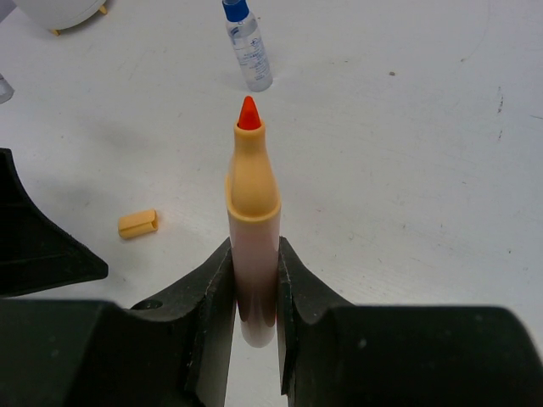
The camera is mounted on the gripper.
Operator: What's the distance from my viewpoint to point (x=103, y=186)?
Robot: About 388 millimeters from the camera.
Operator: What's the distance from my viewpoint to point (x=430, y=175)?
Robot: About 307 millimeters from the camera.
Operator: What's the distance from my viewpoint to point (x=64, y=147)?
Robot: About 432 millimeters from the camera.
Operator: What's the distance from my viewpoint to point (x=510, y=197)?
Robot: About 283 millimeters from the camera.
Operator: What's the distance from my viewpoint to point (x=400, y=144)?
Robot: About 328 millimeters from the camera.
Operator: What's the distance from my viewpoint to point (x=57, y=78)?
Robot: About 499 millimeters from the camera.
